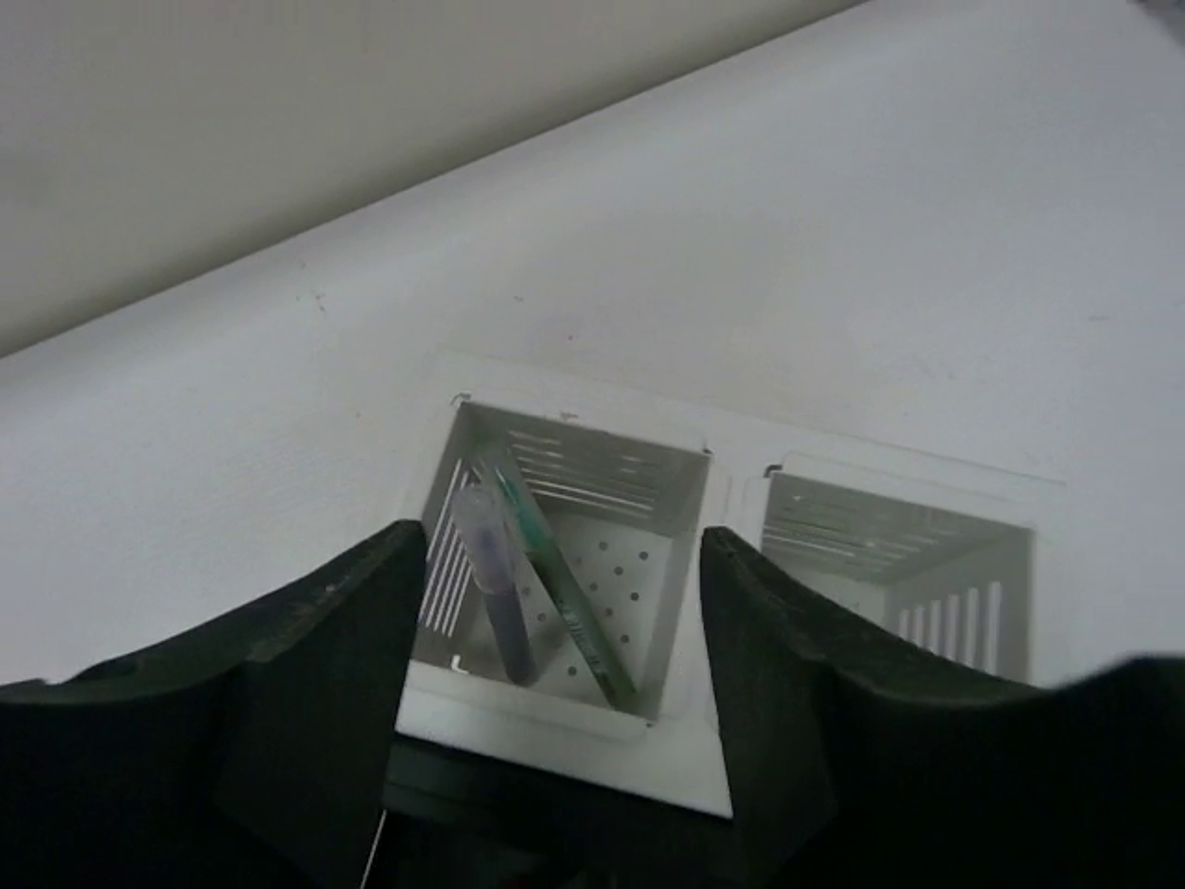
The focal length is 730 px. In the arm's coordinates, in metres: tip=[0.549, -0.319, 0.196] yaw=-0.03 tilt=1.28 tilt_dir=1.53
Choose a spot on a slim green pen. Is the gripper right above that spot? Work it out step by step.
Slim green pen: at (571, 608)
Going straight down, the gripper lands at: (558, 649)
Gap right in the image ≈ 0.005 m
Gap up in the image ≈ 0.007 m
Image right, in the arm's axes = (cos(yaw), sin(yaw)) = (cos(-0.03), sin(-0.03)) = (1.000, -0.030)
Image up, in the arm's axes = (-sin(yaw), cos(yaw)) = (0.030, 1.000)
Move = gap right * image right + gap up * image up = 0.005 * (1.000, -0.030) + 0.007 * (0.030, 1.000) = (0.005, 0.007) m
Target = tip + move = (0.549, -0.319) + (0.005, 0.007) = (0.554, -0.312) m
Distance to move = sqrt(0.005^2 + 0.007^2) = 0.009 m
Lined up (within 0.02 m)? 0.009 < 0.02, so yes
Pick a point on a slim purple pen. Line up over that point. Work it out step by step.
Slim purple pen: at (497, 589)
Going straight down, the gripper lands at: (558, 649)
Gap right in the image ≈ -0.019 m
Gap up in the image ≈ 0.006 m
Image right, in the arm's axes = (cos(yaw), sin(yaw)) = (cos(-0.03), sin(-0.03)) = (1.000, -0.030)
Image up, in the arm's axes = (-sin(yaw), cos(yaw)) = (0.030, 1.000)
Move = gap right * image right + gap up * image up = -0.019 * (1.000, -0.030) + 0.006 * (0.030, 1.000) = (-0.019, 0.007) m
Target = tip + move = (0.549, -0.319) + (-0.019, 0.007) = (0.530, -0.312) m
Distance to move = sqrt((-0.019)^2 + 0.007^2) = 0.02025 m
Lined up already (within 0.02 m)? 0.02025 >= 0.02, so no
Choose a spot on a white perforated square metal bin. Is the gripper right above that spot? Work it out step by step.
White perforated square metal bin: at (611, 462)
Going straight down, the gripper lands at: (558, 649)
Gap right in the image ≈ 0.016 m
Gap up in the image ≈ 0.043 m
Image right, in the arm's axes = (cos(yaw), sin(yaw)) = (cos(-0.03), sin(-0.03)) = (1.000, -0.030)
Image up, in the arm's axes = (-sin(yaw), cos(yaw)) = (0.030, 1.000)
Move = gap right * image right + gap up * image up = 0.016 * (1.000, -0.030) + 0.043 * (0.030, 1.000) = (0.017, 0.043) m
Target = tip + move = (0.549, -0.319) + (0.017, 0.043) = (0.566, -0.276) m
Distance to move = sqrt(0.017^2 + 0.043^2) = 0.046 m
Lined up (within 0.02 m)? 0.046 >= 0.02, so no
